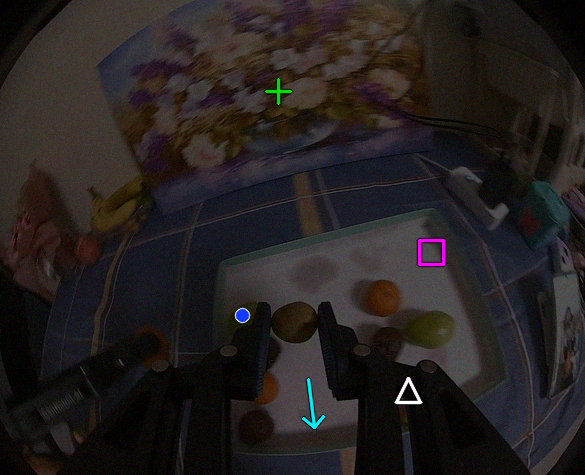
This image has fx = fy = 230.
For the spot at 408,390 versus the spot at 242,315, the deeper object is the spot at 242,315.
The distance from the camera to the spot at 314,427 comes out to 17.1 cm.
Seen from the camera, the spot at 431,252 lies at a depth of 24.3 cm.
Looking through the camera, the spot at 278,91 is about 29.5 cm away.
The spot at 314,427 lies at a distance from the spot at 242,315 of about 14.1 cm.
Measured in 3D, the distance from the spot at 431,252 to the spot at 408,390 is 22.9 cm.
